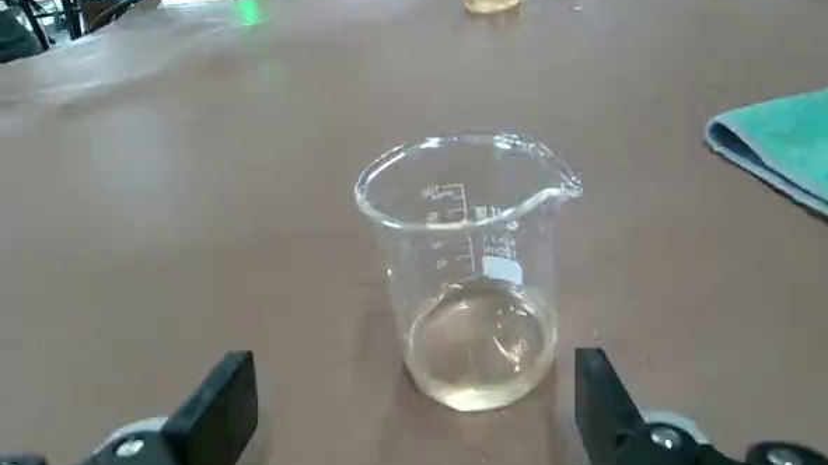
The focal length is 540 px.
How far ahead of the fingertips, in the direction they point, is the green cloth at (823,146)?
11.2 centimeters.
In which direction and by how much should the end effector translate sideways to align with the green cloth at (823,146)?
18.8 centimeters to the right.
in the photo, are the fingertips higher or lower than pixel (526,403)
Higher.
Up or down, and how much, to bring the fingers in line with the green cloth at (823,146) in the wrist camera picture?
5.0 centimeters up.
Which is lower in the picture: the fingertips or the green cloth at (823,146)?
The fingertips.
